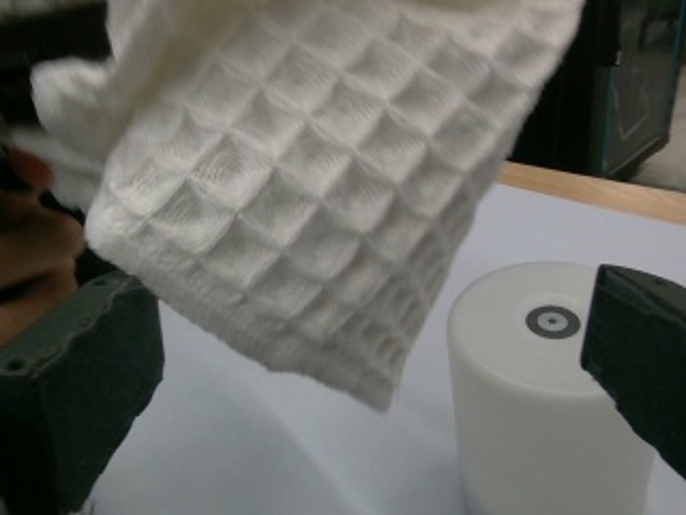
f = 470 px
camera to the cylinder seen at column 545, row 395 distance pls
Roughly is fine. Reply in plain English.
The distance between the lens and the cylinder seen at column 545, row 395 is 0.16 m.

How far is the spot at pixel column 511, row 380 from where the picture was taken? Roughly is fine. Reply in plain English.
The camera sees the spot at pixel column 511, row 380 at a depth of 0.17 m.

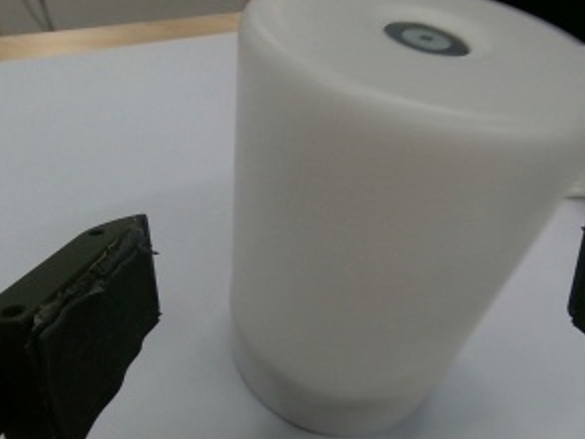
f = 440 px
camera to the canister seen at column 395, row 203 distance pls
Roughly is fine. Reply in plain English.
The distance between the lens and the canister seen at column 395, row 203 is 0.08 m.

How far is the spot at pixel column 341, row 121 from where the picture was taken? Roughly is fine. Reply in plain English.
The camera sees the spot at pixel column 341, row 121 at a depth of 0.07 m.

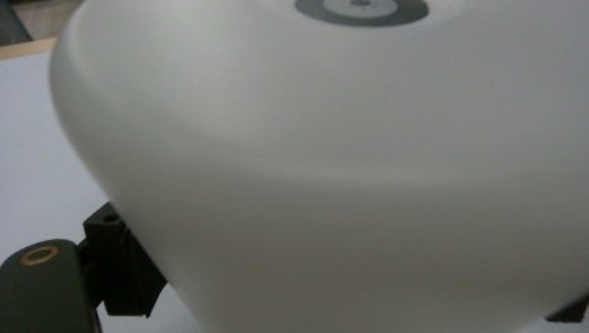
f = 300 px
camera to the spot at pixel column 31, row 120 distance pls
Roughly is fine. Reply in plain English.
The distance between the lens and the spot at pixel column 31, row 120 is 0.22 m.

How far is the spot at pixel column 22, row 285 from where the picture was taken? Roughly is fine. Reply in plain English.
The camera sees the spot at pixel column 22, row 285 at a depth of 0.04 m.

